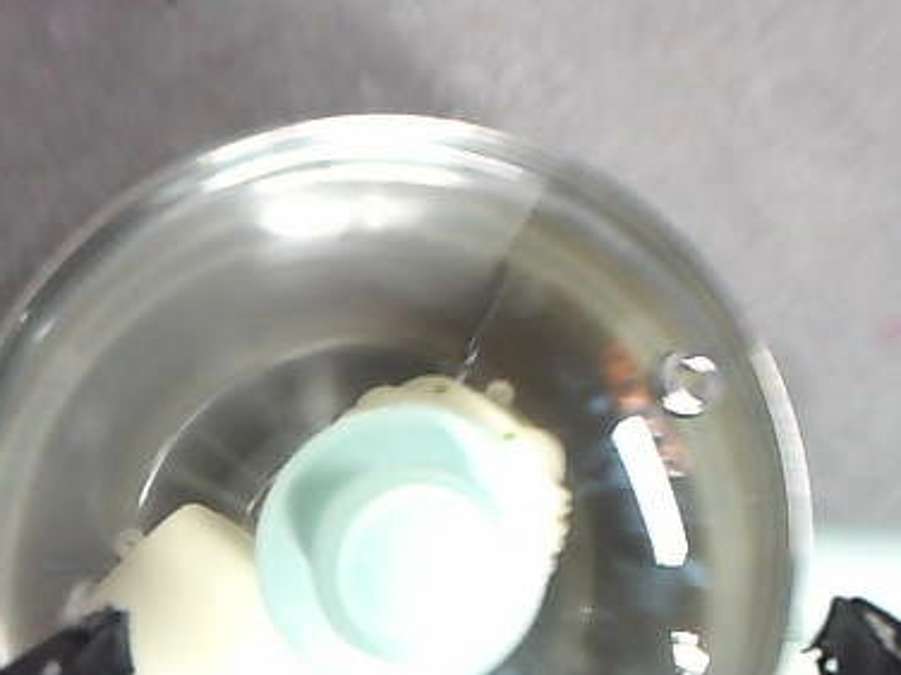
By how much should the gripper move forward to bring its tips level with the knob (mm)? approx. 38 mm
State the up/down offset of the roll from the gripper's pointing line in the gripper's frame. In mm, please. 52 mm down
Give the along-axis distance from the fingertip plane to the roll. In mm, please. approx. 72 mm
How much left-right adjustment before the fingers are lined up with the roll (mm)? 52 mm to the left
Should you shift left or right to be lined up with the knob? left
